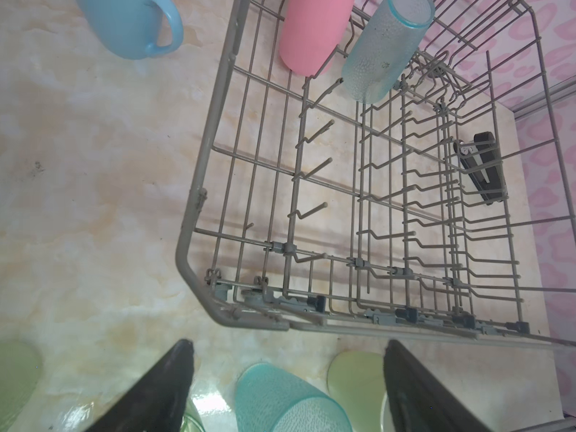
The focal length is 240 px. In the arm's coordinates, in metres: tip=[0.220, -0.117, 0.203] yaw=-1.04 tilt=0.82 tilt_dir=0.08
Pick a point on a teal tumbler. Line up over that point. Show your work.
Teal tumbler: at (286, 404)
Where the gripper would land: (251, 336)
Gap right in the image ≈ 0.043 m
Gap up in the image ≈ -0.054 m
Image right, in the arm's axes = (cos(yaw), sin(yaw)) = (cos(-1.04), sin(-1.04)) = (0.506, -0.862)
Image up, in the arm's axes = (-sin(yaw), cos(yaw)) = (0.862, 0.506)
Move = gap right * image right + gap up * image up = 0.043 * (0.506, -0.862) + (-0.054) * (0.862, 0.506) = (-0.025, -0.064) m
Target = tip + move = (0.220, -0.117) + (-0.025, -0.064) = (0.195, -0.181) m
Distance to move = sqrt((-0.025)^2 + (-0.064)^2) = 0.069 m
Lined up before moving (within 0.02 m)? 0.069 >= 0.02, so no
